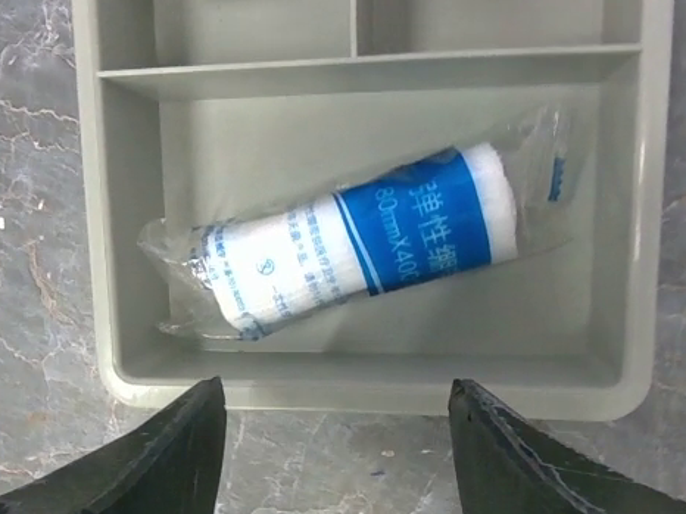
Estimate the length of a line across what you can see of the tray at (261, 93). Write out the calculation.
True span ≈ 14.2 cm
Edges: (86, 192), (660, 192)
Span in the image = 660 - 86 = 574 px
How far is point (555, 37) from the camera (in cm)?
17.7
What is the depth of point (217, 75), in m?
0.165
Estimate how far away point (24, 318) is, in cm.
21.3
